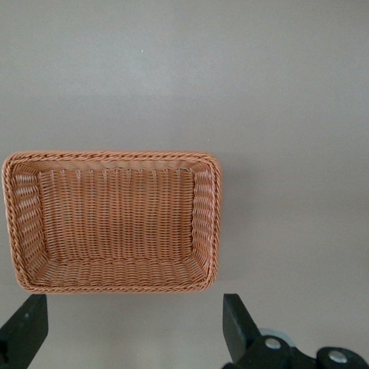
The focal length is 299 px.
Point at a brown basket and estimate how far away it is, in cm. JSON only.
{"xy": [111, 223], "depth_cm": 54.2}
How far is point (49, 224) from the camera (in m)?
0.540
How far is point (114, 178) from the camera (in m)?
0.523
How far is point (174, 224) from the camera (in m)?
0.547
